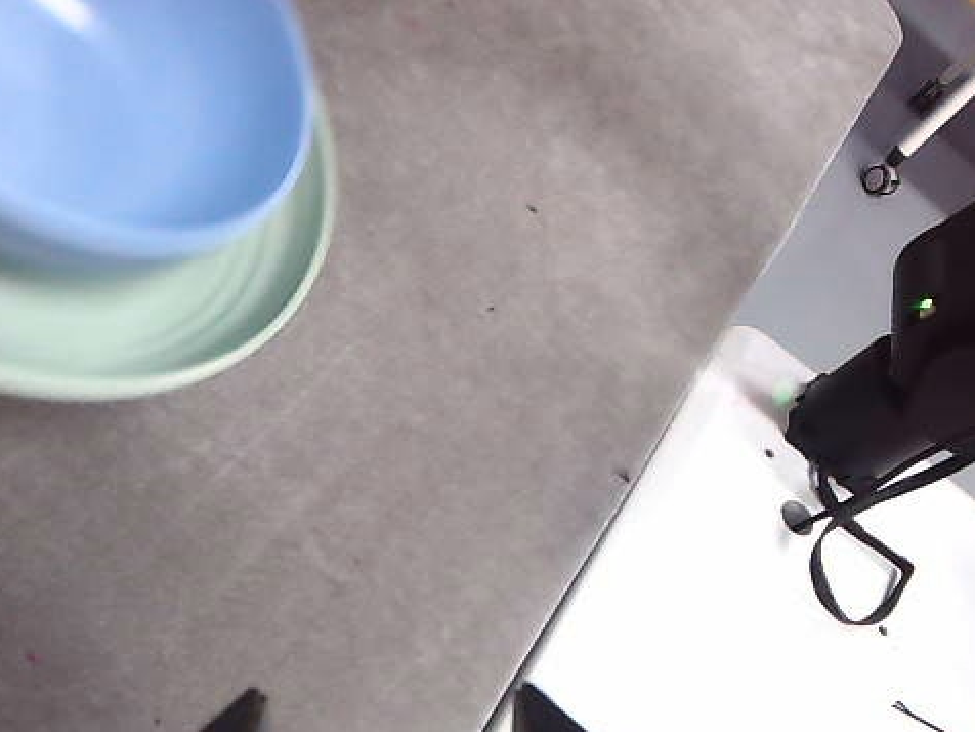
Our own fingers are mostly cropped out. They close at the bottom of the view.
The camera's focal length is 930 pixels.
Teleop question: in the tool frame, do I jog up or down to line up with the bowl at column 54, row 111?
Up.
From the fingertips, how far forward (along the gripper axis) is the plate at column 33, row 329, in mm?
218 mm.
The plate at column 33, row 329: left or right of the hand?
Left.
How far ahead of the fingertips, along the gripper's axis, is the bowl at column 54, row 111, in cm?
25.8 cm.
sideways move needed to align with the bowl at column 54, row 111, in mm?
123 mm to the left.
